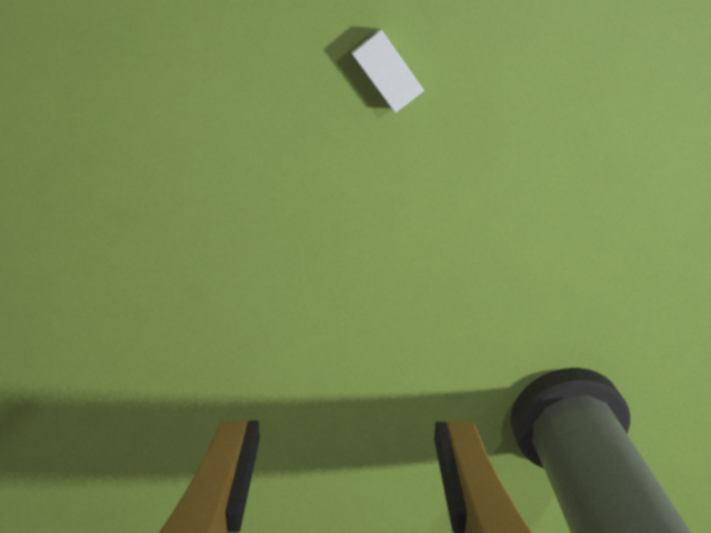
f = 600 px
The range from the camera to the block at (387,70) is 36 centimetres.
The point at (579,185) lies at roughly 41 centimetres from the camera.
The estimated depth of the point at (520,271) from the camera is 43 centimetres.
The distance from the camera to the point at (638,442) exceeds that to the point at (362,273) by 7 centimetres.
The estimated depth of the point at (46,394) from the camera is 47 centimetres.
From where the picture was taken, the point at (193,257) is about 42 centimetres away.
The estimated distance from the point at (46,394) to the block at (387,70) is 36 centimetres.
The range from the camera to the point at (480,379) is 47 centimetres.
